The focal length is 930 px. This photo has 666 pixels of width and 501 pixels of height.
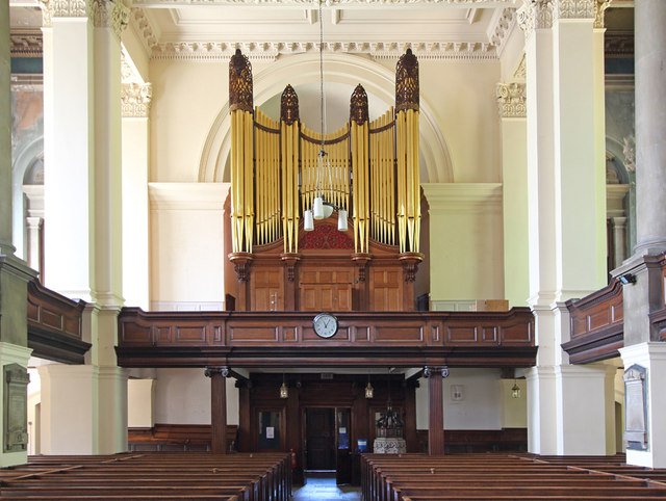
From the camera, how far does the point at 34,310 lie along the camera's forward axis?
1180 cm

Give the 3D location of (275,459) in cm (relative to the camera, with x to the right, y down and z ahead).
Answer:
(-85, 308, 1359)

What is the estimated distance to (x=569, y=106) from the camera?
47.1ft

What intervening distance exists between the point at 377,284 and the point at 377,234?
0.98 metres

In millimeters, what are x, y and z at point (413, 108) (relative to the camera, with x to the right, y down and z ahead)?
(1569, -2763, 18016)

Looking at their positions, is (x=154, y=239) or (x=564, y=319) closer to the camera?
(x=564, y=319)

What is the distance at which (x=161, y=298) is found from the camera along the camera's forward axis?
19.3 meters

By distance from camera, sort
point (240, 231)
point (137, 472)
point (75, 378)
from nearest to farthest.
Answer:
point (137, 472) → point (75, 378) → point (240, 231)

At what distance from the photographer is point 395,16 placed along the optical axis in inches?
766

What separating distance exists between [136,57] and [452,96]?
6.69 m

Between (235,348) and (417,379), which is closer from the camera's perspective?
(235,348)

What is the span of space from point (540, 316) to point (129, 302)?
8664 mm

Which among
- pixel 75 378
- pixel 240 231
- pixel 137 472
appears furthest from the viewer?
pixel 240 231

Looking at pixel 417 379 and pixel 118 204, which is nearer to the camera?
pixel 118 204

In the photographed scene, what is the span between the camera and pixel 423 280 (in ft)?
65.9

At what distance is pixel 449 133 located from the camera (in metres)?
20.0

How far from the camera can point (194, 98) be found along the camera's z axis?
19.9 metres

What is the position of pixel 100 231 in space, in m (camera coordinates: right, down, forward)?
(-3.67, -0.30, 14.62)

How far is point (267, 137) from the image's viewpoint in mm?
18172

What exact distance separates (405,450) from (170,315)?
5275mm

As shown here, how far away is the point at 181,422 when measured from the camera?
18.7m

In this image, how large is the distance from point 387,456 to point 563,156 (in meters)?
5.41

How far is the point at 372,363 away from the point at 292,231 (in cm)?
369
